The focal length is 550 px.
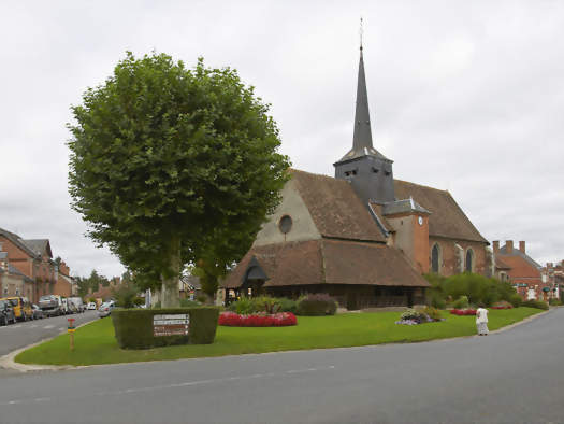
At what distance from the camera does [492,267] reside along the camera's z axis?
5928cm

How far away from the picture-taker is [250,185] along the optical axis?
1908cm

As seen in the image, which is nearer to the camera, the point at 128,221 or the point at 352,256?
the point at 128,221

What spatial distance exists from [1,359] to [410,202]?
3670cm

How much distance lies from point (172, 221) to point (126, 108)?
4.05 meters

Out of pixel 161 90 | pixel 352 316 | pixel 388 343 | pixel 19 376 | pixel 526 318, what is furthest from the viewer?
pixel 526 318

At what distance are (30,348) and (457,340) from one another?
16042 mm

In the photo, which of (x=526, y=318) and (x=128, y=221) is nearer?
(x=128, y=221)

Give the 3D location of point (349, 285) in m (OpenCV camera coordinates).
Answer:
(4.68, 5.09, 38.48)

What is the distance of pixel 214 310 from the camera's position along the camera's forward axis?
18.4m

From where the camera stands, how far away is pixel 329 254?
38450 millimetres

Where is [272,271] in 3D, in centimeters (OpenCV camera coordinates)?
(-69, 423, 3934)

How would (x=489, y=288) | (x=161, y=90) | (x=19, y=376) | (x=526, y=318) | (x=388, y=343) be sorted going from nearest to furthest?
(x=19, y=376) < (x=161, y=90) < (x=388, y=343) < (x=526, y=318) < (x=489, y=288)

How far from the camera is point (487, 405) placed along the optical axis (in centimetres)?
849

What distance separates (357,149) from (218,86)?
107 feet

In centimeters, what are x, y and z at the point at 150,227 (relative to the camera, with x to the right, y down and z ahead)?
(-441, 52, 1859)

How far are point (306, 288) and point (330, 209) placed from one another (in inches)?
314

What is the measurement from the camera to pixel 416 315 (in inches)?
1099

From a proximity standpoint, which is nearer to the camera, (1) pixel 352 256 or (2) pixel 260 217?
(2) pixel 260 217

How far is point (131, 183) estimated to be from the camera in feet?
57.6

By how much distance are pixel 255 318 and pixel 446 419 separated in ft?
62.9

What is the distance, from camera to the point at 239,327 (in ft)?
86.1

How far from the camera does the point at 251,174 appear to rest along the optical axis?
1876 cm
